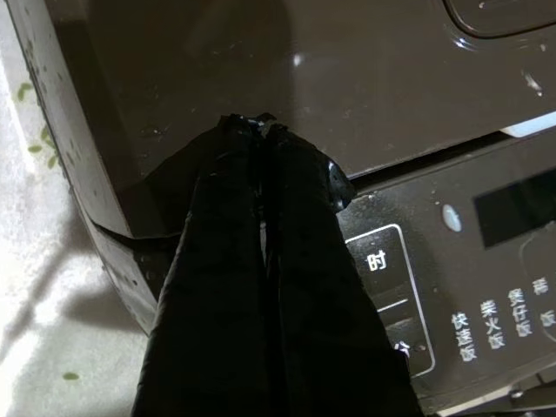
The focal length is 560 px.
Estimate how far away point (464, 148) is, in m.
0.150
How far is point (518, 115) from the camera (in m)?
0.151
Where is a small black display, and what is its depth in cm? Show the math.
Position in the image: (532, 202)
Edge pixels: (523, 179), (542, 227)
Size in the image = √((542 - 523)² + (227 - 179)²) = 52 px
Real size ≈ 1.5 cm
Depth = focal length × real size / size in the image = 560 × 1.5 / 52 = 16.2 cm
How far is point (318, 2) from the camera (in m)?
0.136
